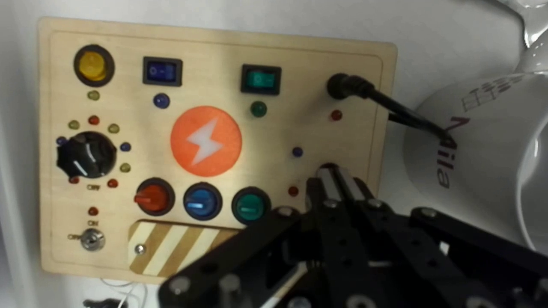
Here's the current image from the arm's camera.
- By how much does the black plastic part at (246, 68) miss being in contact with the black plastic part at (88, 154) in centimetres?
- 7.8 centimetres
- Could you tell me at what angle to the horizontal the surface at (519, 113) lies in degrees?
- 87 deg
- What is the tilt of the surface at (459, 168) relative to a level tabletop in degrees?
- 88 deg
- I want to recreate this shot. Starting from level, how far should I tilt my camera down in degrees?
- 81 deg
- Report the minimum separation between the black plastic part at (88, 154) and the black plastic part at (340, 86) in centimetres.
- 12.1 centimetres
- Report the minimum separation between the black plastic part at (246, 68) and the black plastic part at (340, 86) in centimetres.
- 2.5 centimetres
